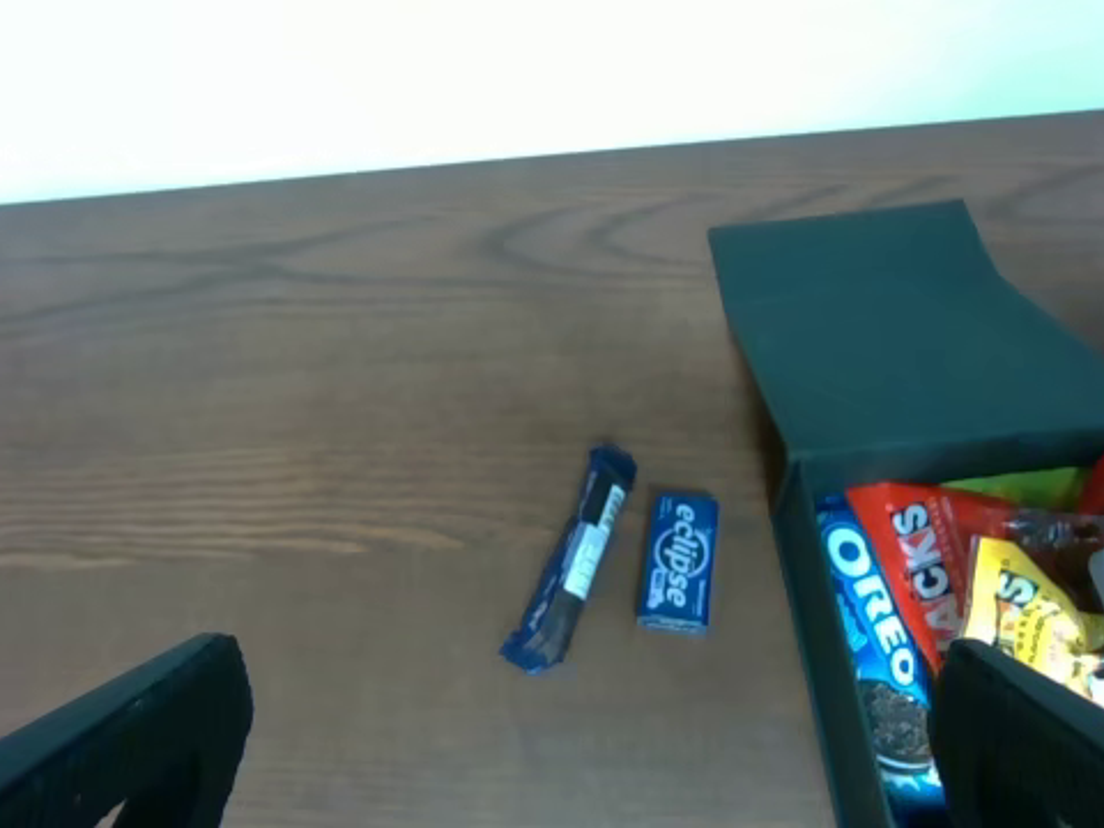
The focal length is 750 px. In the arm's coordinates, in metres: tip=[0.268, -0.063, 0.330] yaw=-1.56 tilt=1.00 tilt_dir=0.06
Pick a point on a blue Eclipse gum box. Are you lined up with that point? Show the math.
Blue Eclipse gum box: at (686, 514)
Where the gripper would land if lowered vertically: (622, 819)
Offset right in the picture ~ 0.041 m
Offset up in the picture ~ 0.161 m
Picture right, in the arm's axes = (cos(yaw), sin(yaw)) = (cos(-1.56), sin(-1.56)) = (0.011, -1.000)
Picture up, in the arm's axes = (-sin(yaw), cos(yaw)) = (1.000, 0.011)
Move = offset right * picture right + offset up * picture up = 0.041 * (0.011, -1.000) + 0.161 * (1.000, 0.011) = (0.161, -0.039) m
Goal = tip + move = (0.268, -0.063) + (0.161, -0.039) = (0.429, -0.102) m
Distance to move = sqrt(0.161**2 + (-0.039)**2) = 0.166 m
Lined up (within 0.02 m)? 0.166 >= 0.02, so no
